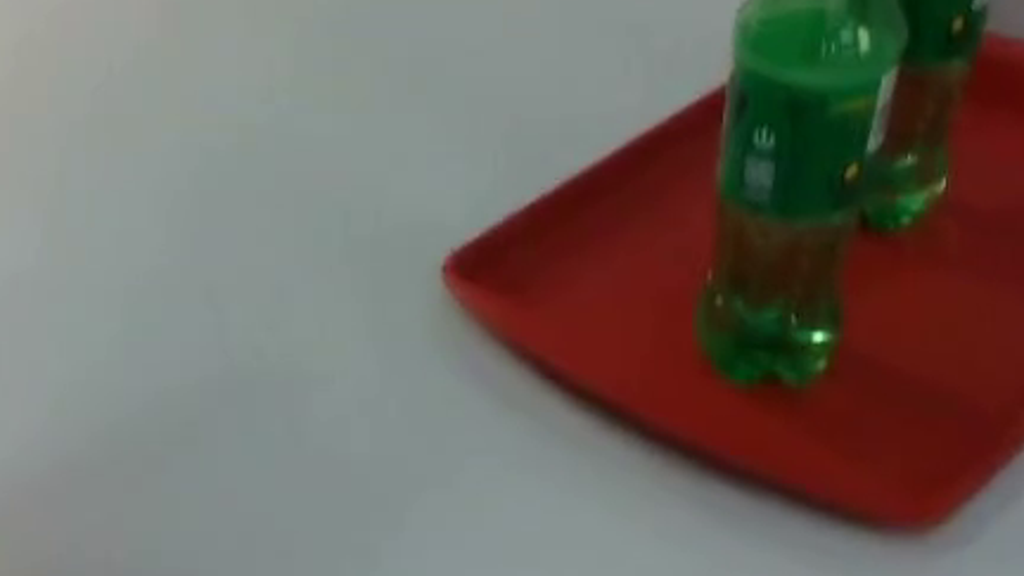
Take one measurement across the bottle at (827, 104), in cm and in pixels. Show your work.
Actual size: about 5.8 cm
Edges: (730, 82), (885, 117)
Apparent size = sqrt((885 - 730)^2 + (117 - 82)^2) = 159 px
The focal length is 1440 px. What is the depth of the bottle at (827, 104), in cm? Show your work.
Depth = focal length * actual size / apparent size = 1440 * 5.8 / 159 = 52.5 cm
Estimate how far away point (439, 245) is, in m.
0.734
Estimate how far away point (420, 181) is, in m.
0.783
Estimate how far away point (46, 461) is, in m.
0.623
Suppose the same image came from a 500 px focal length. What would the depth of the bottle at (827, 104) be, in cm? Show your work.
Depth = focal length * actual size / apparent size = 500 * 5.8 / 159 = 18.2 cm
